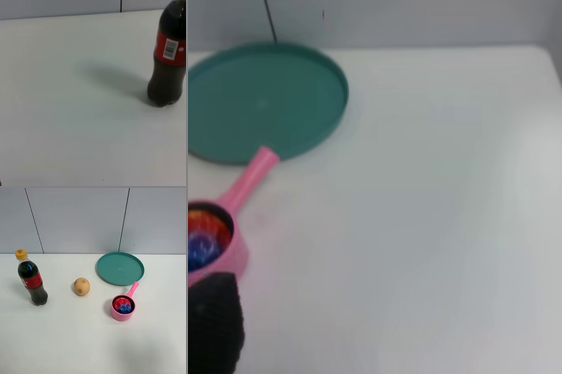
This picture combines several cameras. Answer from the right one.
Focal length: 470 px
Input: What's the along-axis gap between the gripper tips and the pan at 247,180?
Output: Something like 33.6 centimeters.
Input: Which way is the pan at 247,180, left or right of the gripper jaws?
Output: My answer: left.
